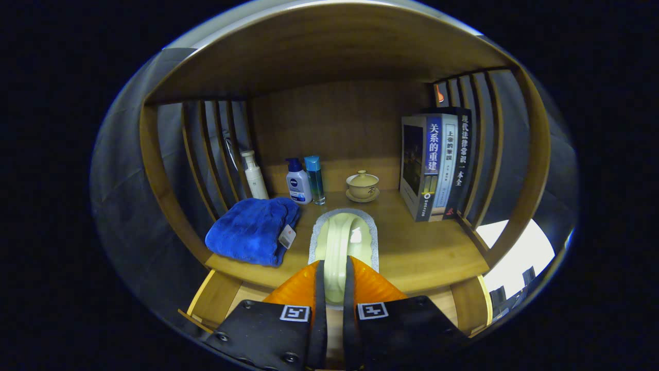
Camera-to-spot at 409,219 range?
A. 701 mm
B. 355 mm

B

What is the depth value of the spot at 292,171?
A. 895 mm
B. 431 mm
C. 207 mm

B

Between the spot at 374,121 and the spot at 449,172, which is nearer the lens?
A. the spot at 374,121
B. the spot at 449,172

B

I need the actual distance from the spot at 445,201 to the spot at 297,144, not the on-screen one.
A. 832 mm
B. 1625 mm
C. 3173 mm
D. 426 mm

D

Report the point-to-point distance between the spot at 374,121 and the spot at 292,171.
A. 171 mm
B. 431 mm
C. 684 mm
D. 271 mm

D

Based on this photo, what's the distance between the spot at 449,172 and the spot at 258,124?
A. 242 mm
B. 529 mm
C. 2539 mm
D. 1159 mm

B

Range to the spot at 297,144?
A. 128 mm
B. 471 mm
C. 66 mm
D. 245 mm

B

